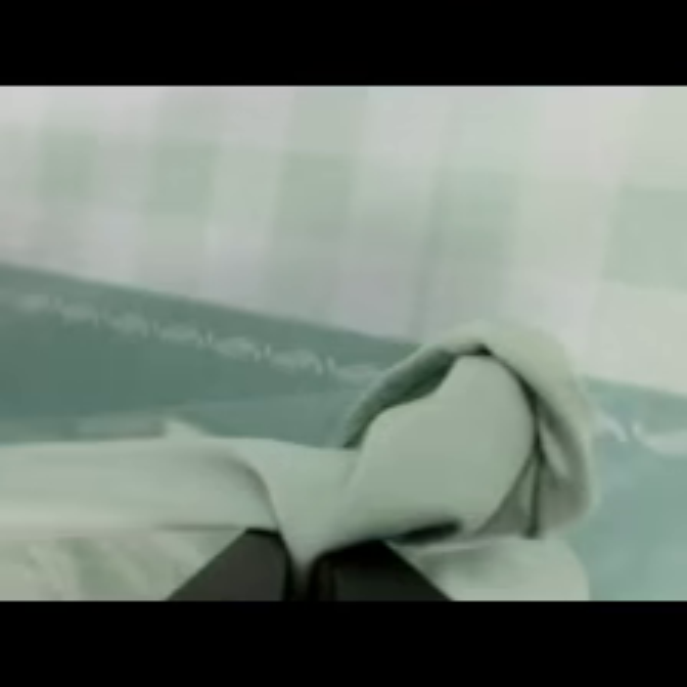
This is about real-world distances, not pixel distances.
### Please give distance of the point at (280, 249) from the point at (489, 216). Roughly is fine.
Around 4in

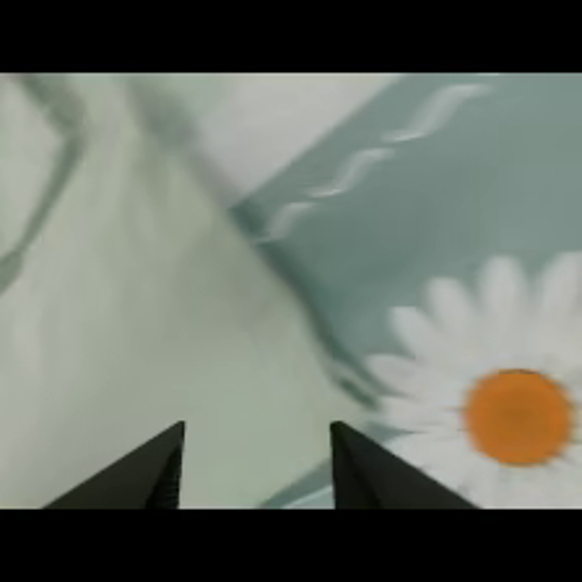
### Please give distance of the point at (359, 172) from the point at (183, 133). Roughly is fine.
Around 4in

